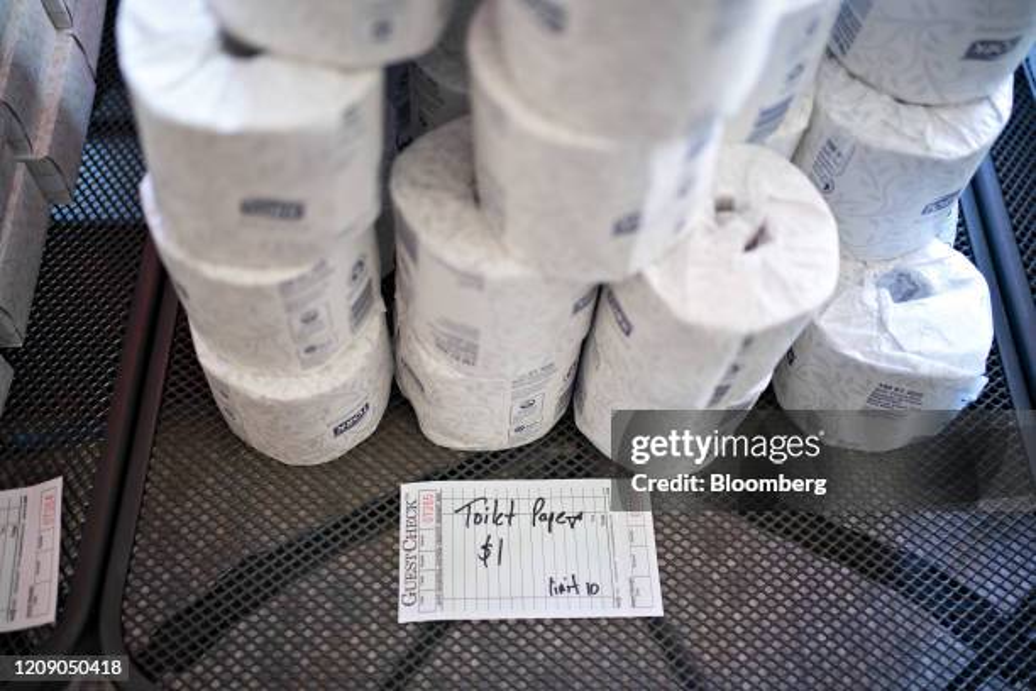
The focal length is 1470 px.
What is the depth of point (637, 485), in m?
0.82
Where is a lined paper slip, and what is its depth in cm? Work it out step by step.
Location: (525, 551)
Edges: (400, 547), (657, 561)
Size in pixels = √((657 − 400)² + (561 − 547)²) = 257 px
Real size ≈ 13.9 cm
Depth = focal length × real size / size in pixels = 1470 × 13.9 / 257 = 79.5 cm
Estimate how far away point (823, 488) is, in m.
0.83
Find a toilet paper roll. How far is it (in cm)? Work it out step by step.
Location: (716, 298)
Edges: (588, 434), (815, 190)
Size in pixels = √((815 − 588)² + (434 − 190)²) = 333 px
Real size ≈ 15.8 cm
Depth = focal length × real size / size in pixels = 1470 × 15.8 / 333 = 69.7 cm
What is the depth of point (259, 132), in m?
0.61
